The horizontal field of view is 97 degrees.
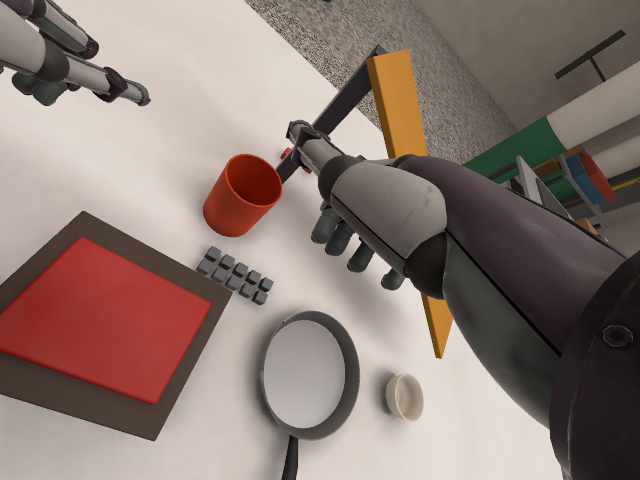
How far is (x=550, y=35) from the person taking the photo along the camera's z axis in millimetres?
5619

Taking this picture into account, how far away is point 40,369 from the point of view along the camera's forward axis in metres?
0.235

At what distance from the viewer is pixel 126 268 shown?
0.960 feet

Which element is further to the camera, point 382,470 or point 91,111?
point 382,470

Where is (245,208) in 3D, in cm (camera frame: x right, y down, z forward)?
(-11.9, -5.0, 45.0)

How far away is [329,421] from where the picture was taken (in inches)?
19.98

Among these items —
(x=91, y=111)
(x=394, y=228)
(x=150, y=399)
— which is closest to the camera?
(x=394, y=228)

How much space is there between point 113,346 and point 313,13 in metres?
3.693

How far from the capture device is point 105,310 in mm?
270

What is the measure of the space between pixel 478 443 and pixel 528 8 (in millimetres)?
7721

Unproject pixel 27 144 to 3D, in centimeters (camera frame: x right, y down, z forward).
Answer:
(-42.7, -13.9, 41.1)

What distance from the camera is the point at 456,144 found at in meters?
4.062

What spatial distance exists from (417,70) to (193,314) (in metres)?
5.035

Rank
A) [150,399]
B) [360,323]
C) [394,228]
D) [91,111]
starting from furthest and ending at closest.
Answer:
[360,323]
[91,111]
[150,399]
[394,228]

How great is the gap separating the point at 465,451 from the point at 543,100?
8383 mm

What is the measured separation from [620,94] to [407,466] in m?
3.749

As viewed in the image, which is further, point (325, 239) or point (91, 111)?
point (91, 111)

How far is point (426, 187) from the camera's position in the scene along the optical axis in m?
0.089

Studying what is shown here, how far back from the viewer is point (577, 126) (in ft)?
9.364

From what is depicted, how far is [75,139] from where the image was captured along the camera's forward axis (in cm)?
45.0

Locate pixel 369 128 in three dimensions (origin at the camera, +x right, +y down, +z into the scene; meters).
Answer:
(0.178, -0.400, 1.012)

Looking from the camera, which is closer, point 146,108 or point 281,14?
point 146,108

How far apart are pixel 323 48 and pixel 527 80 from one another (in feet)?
19.584
